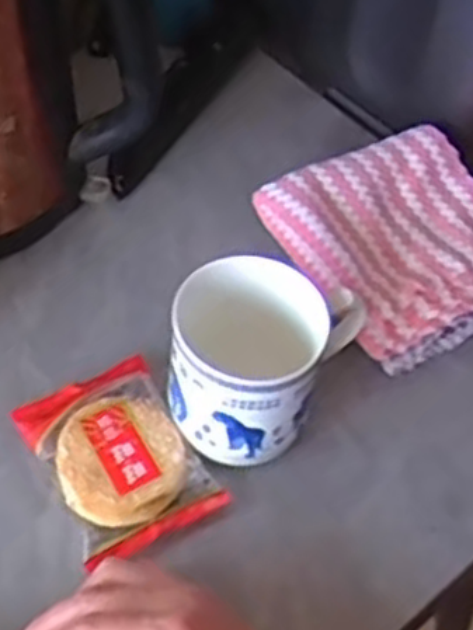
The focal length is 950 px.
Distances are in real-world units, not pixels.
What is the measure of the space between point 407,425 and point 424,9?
11.62 inches

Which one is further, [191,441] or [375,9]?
[375,9]

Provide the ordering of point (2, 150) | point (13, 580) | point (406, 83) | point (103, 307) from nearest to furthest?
point (13, 580) → point (2, 150) → point (103, 307) → point (406, 83)

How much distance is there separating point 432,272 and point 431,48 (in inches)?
6.79

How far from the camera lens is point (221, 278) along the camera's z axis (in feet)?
1.846

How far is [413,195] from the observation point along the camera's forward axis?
0.692m

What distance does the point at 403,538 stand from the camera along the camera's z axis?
1.896ft

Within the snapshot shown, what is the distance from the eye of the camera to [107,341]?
0.639m

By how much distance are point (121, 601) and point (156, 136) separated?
1.228 ft

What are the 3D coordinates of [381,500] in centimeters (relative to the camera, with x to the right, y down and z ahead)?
(8.4, 10.7, 58.8)

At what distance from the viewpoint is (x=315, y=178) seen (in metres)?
0.671

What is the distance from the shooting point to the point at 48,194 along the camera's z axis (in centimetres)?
63.8

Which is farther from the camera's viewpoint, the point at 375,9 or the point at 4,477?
the point at 375,9

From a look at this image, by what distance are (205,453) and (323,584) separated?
0.096m

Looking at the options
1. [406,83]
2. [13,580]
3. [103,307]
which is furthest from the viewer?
[406,83]

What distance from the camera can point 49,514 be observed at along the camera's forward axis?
0.555 metres

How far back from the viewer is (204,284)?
0.562 metres

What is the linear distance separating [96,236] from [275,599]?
27.7 cm

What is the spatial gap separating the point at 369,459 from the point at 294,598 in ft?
0.324

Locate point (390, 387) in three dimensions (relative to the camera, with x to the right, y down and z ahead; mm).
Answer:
(98, 45, 627)

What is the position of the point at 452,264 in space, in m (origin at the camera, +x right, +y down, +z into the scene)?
(0.146, -0.035, 0.657)

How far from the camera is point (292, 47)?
77.9 cm

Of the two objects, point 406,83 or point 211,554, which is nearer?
point 211,554
